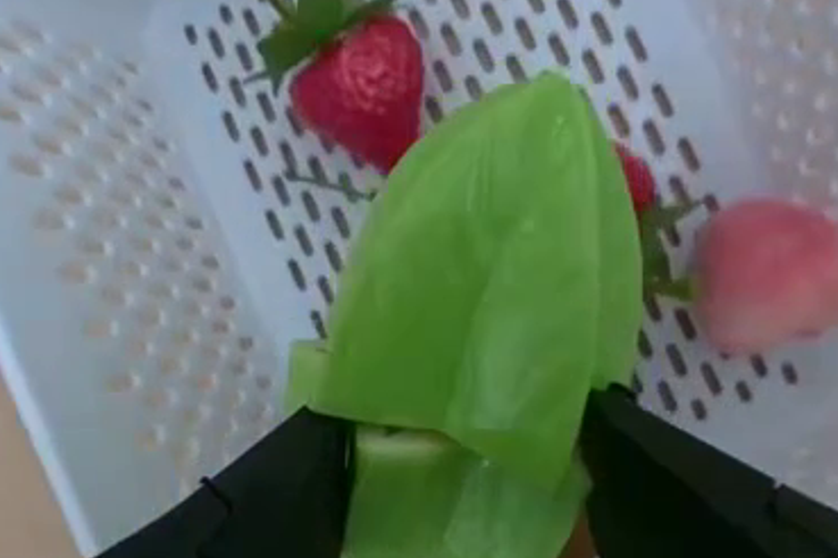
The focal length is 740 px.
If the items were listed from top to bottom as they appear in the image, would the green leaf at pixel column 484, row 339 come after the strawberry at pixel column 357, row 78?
yes
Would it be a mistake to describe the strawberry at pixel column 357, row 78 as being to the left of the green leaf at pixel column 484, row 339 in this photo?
no
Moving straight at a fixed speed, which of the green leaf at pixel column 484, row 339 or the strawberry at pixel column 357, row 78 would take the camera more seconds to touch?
the strawberry
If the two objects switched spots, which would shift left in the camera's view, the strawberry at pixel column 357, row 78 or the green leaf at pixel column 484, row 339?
the green leaf
